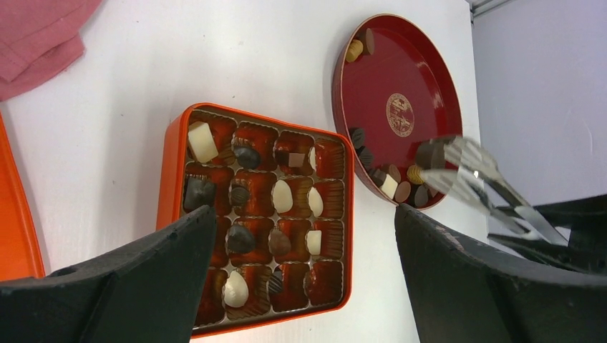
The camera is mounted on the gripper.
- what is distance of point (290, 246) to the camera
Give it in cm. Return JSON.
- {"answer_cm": 32.5}
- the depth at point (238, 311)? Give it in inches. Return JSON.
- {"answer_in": 10.3}
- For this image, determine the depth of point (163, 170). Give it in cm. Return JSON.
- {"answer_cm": 27.0}
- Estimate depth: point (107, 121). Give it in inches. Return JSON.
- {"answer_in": 10.0}
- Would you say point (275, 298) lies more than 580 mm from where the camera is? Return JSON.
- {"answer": false}
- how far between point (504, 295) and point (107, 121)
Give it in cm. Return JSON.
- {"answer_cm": 29.1}
